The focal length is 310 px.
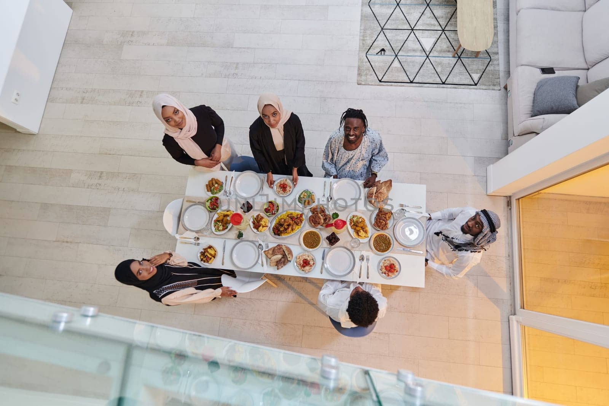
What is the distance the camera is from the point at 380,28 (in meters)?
4.25

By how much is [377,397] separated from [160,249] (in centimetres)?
313

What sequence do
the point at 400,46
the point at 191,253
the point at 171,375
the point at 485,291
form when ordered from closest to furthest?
the point at 171,375
the point at 191,253
the point at 485,291
the point at 400,46

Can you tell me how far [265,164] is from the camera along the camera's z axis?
9.89 ft

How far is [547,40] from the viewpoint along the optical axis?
11.6 feet

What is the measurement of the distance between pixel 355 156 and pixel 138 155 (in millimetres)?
2920

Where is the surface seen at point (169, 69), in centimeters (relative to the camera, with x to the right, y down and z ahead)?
(-190, -188, 434)

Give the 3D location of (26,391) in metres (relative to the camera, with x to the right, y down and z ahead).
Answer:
(-1.41, 0.96, 1.57)

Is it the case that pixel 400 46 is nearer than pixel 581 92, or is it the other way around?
pixel 581 92

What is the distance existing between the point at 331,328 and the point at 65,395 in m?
2.43

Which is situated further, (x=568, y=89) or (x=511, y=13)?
(x=511, y=13)

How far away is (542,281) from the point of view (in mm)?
3045

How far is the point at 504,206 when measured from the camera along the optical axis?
3623 mm

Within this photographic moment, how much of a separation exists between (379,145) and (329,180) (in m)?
0.57

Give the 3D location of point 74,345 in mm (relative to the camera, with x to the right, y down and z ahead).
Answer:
(-1222, 756, 1641)

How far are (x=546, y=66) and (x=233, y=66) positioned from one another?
3.82 metres

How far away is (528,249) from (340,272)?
6.98 feet

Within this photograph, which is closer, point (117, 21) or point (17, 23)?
point (17, 23)

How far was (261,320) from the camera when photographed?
3.50 metres

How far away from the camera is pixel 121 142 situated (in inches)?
163

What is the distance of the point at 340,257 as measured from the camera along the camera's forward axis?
281 centimetres

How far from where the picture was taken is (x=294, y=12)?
4383 mm

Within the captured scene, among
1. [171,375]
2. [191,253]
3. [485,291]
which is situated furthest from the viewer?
[485,291]
